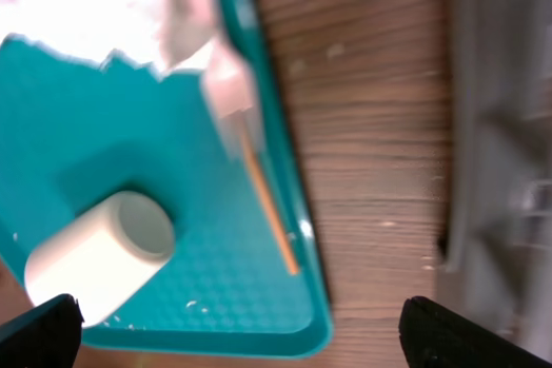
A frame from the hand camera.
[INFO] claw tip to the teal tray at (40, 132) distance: 8.8 in
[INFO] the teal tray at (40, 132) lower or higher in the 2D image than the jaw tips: higher
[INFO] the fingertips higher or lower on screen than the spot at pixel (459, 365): higher
